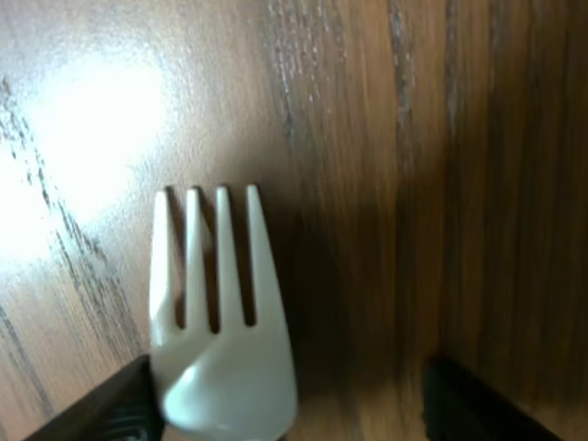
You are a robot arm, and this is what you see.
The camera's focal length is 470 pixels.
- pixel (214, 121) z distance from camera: 8 cm
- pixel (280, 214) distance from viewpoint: 8 cm
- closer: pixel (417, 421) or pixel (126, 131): pixel (126, 131)
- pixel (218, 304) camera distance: 9 cm
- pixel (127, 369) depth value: 9 cm
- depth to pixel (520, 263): 9 cm
